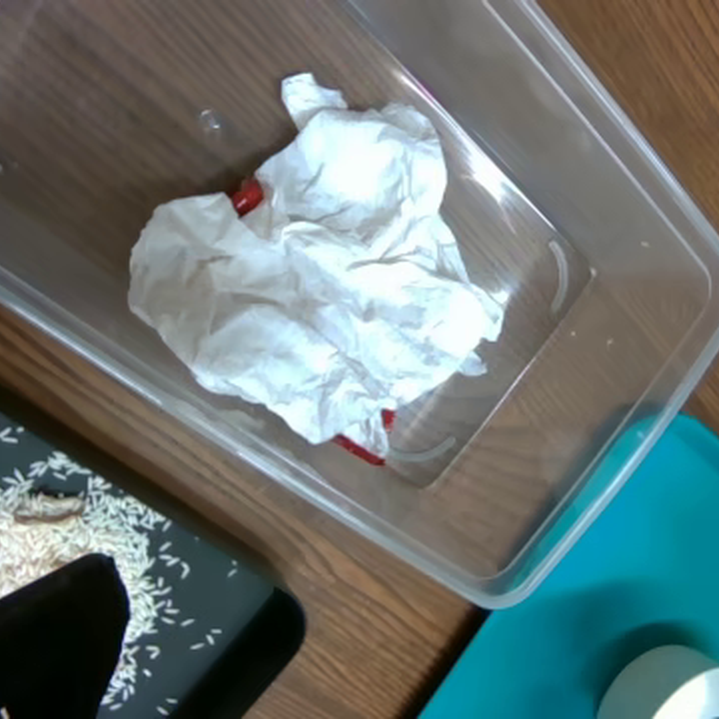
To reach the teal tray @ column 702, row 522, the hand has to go right.
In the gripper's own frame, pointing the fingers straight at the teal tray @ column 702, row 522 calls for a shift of 0.179 meters to the right and 0.218 meters down.
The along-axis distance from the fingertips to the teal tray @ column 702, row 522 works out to 0.275 meters.
